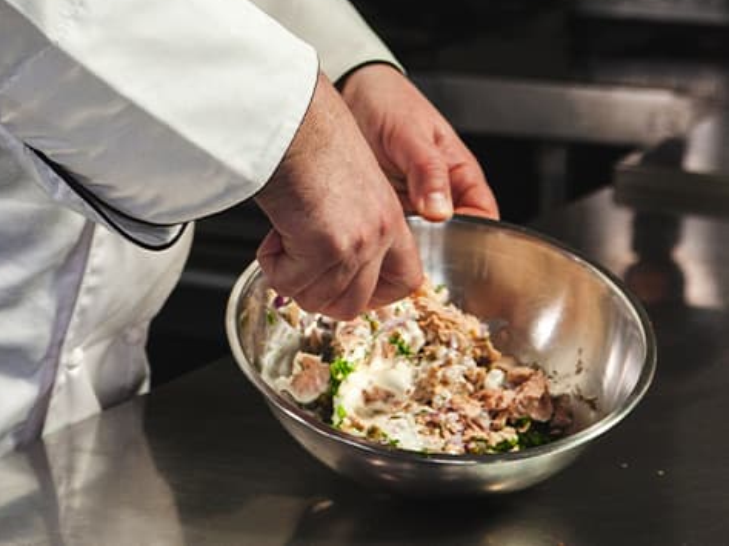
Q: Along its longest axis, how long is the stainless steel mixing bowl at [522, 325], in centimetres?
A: Approximately 24.5 centimetres.
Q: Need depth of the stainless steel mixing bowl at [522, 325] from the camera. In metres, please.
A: Around 1.341 metres.
